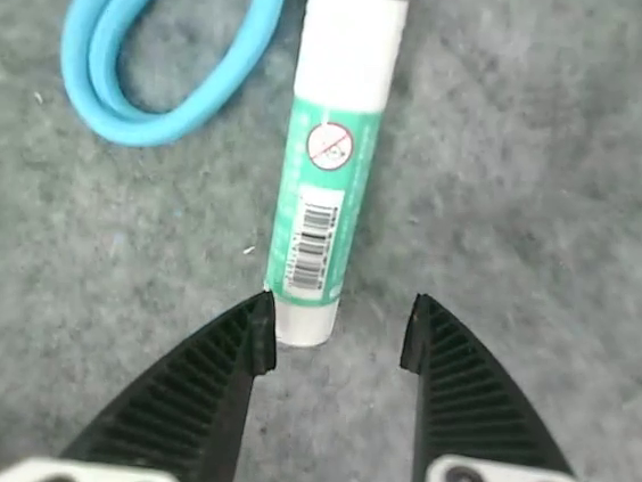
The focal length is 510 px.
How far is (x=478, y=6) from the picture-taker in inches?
4.51

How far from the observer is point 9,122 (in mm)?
127

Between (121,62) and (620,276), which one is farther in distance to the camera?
(620,276)

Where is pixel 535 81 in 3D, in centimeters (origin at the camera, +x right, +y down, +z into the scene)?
(5.1, -3.8, 12.1)

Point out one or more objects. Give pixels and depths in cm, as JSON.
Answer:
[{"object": "green-and-white glue stick", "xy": [332, 149], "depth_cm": 11.0}, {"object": "strap", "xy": [162, 129], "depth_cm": 12.1}]

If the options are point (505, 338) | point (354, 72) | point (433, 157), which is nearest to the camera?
point (354, 72)

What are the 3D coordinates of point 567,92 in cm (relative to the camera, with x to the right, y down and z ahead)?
(5.9, -3.5, 12.2)

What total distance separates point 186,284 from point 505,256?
89 millimetres

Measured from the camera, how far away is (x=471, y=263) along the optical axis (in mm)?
140

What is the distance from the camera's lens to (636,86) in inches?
4.78

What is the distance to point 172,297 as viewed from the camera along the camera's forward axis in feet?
0.48

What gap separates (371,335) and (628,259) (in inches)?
2.87

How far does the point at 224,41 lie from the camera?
0.12m

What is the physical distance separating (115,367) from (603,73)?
0.507 ft

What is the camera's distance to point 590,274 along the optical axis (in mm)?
142

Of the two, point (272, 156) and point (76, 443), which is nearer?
point (76, 443)

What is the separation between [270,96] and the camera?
0.12 meters

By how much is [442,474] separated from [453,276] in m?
0.07
